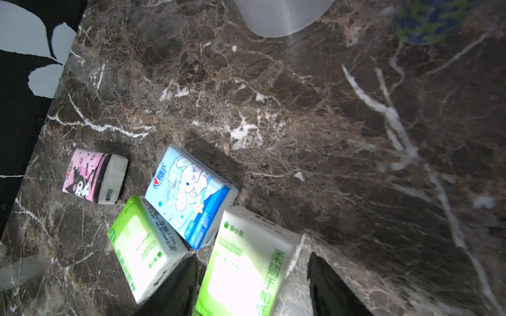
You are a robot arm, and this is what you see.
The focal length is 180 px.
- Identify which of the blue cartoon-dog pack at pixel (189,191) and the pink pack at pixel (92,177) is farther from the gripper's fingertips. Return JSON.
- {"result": "pink pack"}
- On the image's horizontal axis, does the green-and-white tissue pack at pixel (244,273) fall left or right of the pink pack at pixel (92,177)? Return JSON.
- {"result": "right"}
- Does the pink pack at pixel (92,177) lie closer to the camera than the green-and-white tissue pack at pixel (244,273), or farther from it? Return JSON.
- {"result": "farther"}
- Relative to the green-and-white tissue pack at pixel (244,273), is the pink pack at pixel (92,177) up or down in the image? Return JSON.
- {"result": "up"}
